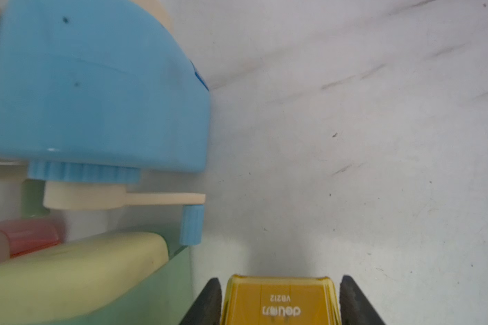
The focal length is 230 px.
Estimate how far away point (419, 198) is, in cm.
14.2
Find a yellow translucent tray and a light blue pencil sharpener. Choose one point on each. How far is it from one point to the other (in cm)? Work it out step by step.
Yellow translucent tray: at (281, 316), depth ≈ 7.3 cm
Light blue pencil sharpener: at (96, 101), depth ≈ 7.2 cm
Offset across the image ≈ 8.4 cm
Depth offset = 7.3 - 7.2 = 0.1 cm
Straight-line distance = √(offset across the image² + depth offset²) = √(8.4² + 0.1²) = 8.4 cm
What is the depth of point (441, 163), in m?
0.143
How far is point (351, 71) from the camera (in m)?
0.148
